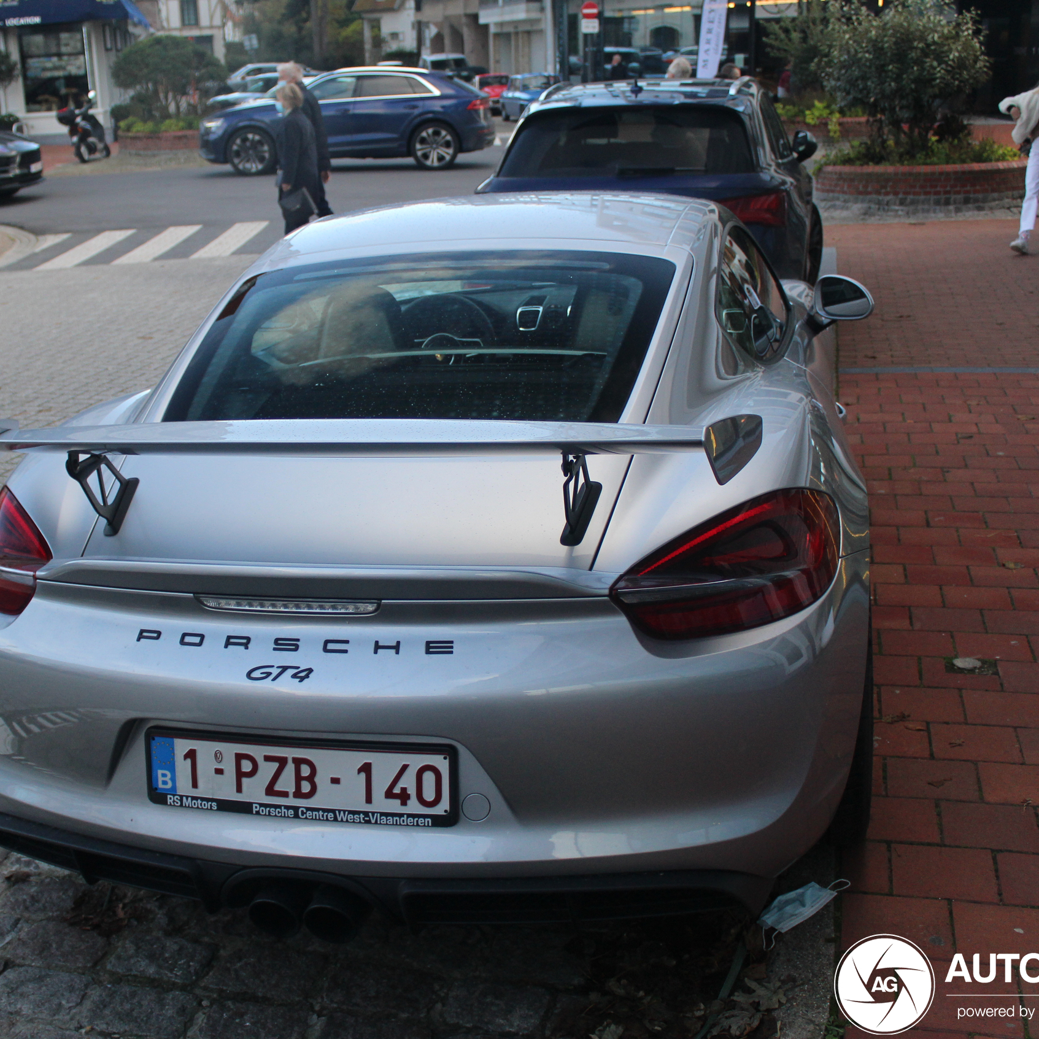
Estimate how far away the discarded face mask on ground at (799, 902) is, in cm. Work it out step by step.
Edge pixels: (766, 927), (841, 878)
Physical size: about 19.0 cm
Size in pixels = sqrt((841 - 766)^2 + (927 - 878)^2) = 90 px
Focal length: about 1300 px
Depth = focal length * physical size / size in pixels = 1300 * 19.0 / 90 = 274.4 cm
